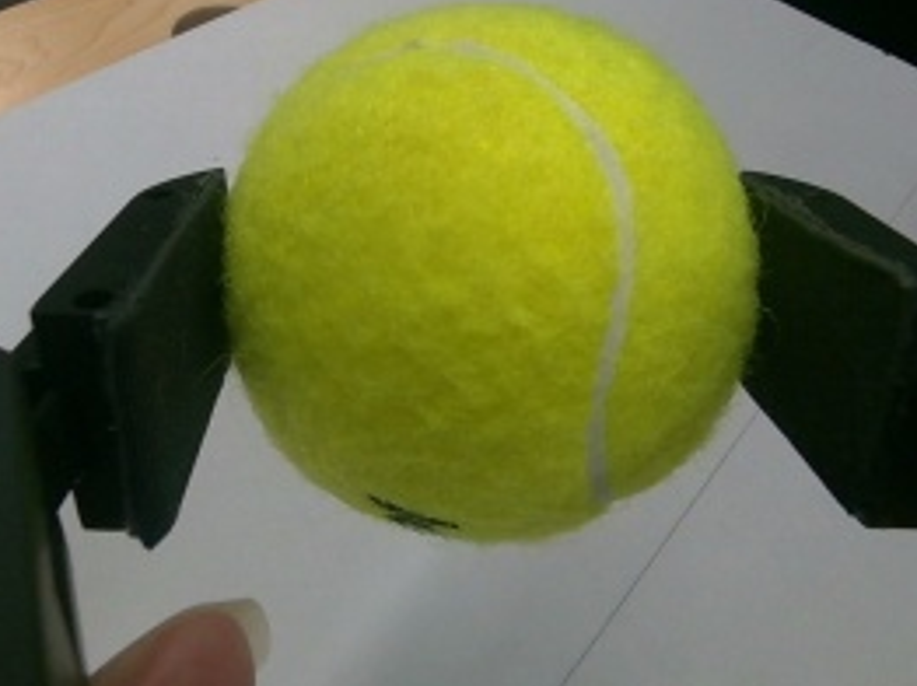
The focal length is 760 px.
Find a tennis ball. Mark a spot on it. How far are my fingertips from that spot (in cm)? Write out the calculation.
Where the fingertips would meet: at (463, 257), depth ~ 10.8 cm
Tennis ball: at (488, 239), depth ~ 8.0 cm
Ahead = object depth - fingertip depth = 8.0 - 10.8 = -2.8 cm
Right of the fingertips ~ 0.1 cm
Down from the fingertips ~ -0.1 cm
Straight-line distance = sqrt(ahead**2 + right**2 + down**2) = sqrt((-2.8)**2 + 0.1**2 + (-0.1)**2) = 2.8 cm
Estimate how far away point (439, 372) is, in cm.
8.3
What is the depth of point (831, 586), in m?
0.23
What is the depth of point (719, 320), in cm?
8.9
